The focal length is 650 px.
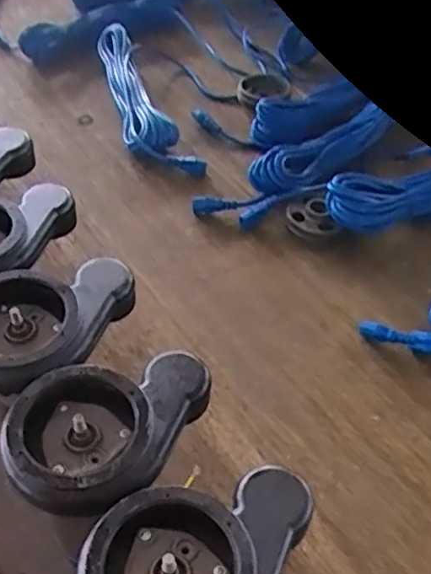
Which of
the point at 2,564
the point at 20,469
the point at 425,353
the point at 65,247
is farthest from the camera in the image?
the point at 65,247

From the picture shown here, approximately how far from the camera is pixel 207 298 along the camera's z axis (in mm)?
867

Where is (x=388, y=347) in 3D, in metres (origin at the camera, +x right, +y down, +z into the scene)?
(0.215, 0.076, 0.818)

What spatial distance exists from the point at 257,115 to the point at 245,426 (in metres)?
0.596

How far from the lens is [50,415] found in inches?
19.84

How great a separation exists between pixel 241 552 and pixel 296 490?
66 millimetres

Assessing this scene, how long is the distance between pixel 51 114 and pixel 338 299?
0.643m

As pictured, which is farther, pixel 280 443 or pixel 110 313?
pixel 280 443

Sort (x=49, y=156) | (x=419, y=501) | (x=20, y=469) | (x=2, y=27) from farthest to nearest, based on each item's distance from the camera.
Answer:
1. (x=2, y=27)
2. (x=49, y=156)
3. (x=419, y=501)
4. (x=20, y=469)

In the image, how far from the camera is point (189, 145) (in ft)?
3.675

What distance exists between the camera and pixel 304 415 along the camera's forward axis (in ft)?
2.415

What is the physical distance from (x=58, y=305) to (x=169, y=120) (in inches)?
23.99

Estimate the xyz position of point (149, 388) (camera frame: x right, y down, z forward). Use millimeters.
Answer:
(-53, 82, 518)

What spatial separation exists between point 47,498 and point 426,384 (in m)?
0.494

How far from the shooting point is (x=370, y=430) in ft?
2.362

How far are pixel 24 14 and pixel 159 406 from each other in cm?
132.4

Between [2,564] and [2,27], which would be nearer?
[2,564]

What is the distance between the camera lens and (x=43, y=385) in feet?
1.667

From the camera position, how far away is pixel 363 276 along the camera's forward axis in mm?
908

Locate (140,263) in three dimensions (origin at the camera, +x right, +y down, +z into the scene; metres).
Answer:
(-0.104, -0.033, 0.905)

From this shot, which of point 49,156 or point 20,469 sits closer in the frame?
point 20,469

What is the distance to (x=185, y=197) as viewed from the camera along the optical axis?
3.346 feet

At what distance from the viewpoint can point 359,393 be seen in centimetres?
76.0
